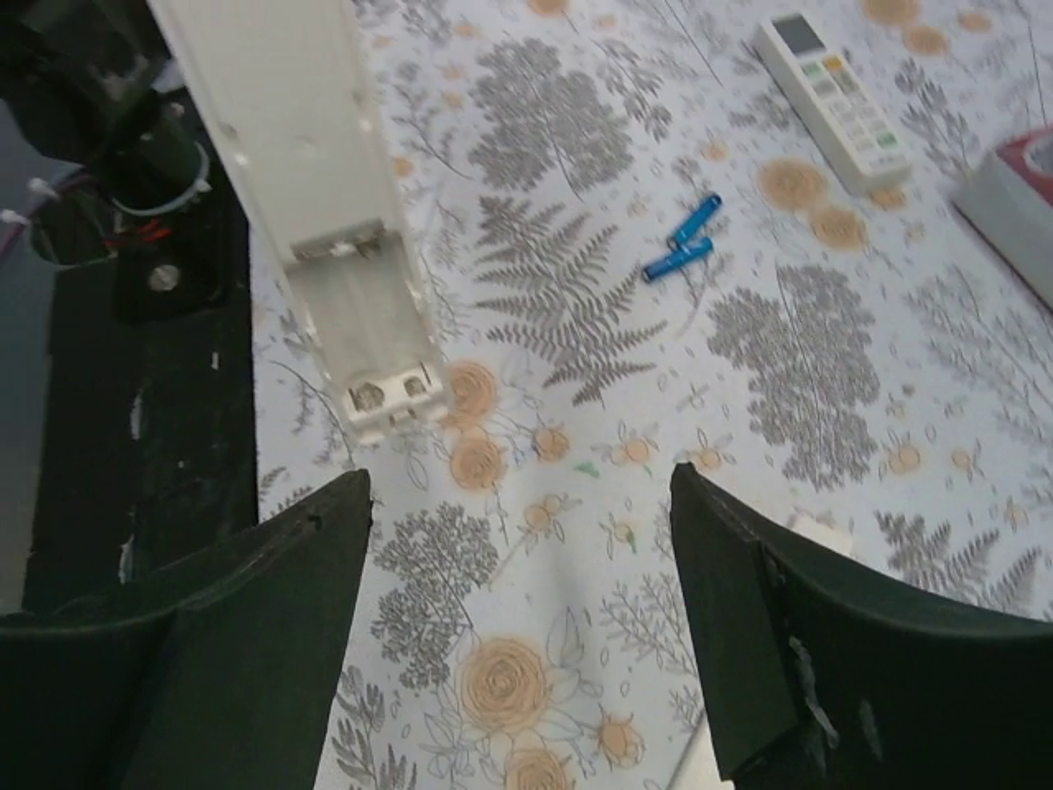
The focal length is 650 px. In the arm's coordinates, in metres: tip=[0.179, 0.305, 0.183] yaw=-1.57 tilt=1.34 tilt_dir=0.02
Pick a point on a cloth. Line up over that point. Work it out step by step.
Cloth: at (520, 576)
Spot straight below the gripper: (555, 606)
Gap right in the picture ≈ -0.016 m
Gap up in the picture ≈ 0.014 m
Picture right, in the arm's axes = (cos(yaw), sin(yaw)) = (cos(-1.57), sin(-1.57)) = (0.001, -1.000)
Picture up, in the arm's axes = (-sin(yaw), cos(yaw)) = (1.000, 0.001)
Move = gap right × picture right + gap up × picture up = -0.016 × (0.001, -1.000) + 0.014 × (1.000, 0.001) = (0.014, 0.016) m
New position = tip + move = (0.179, 0.305) + (0.014, 0.016) = (0.193, 0.321) m
Length of the move = √(0.014² + 0.016²) = 0.021 m
Lined up before moving (within 0.02 m)? 0.021 ≥ 0.02, so no
